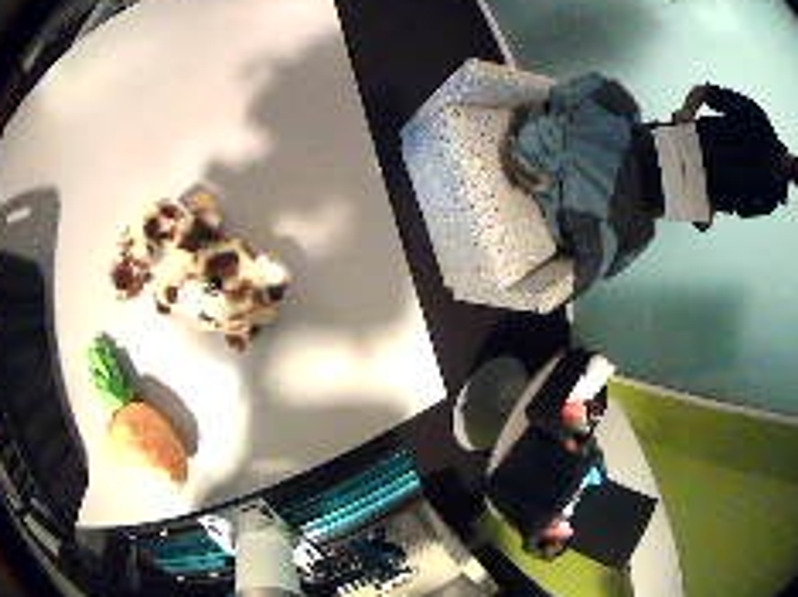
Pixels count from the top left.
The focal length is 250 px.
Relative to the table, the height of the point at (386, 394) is 0.000 m.
